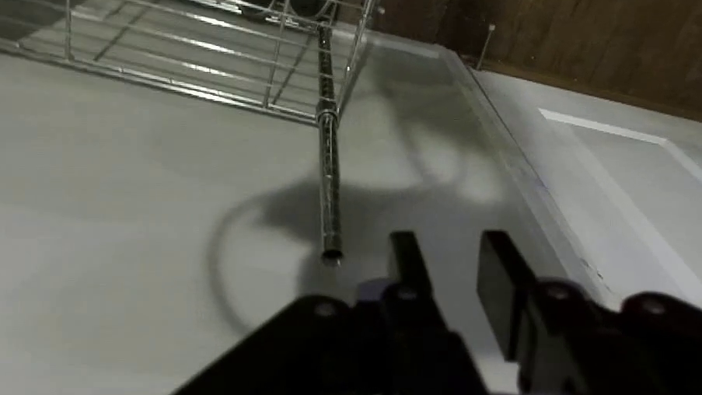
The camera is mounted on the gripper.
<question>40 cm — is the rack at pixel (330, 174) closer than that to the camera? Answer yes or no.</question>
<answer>no</answer>
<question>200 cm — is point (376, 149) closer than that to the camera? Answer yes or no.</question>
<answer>yes</answer>
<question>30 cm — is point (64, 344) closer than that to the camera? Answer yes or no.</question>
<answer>no</answer>
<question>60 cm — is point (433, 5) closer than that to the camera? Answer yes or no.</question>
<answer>no</answer>
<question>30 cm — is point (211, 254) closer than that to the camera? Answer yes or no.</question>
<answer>no</answer>
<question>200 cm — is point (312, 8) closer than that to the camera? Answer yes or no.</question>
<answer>yes</answer>
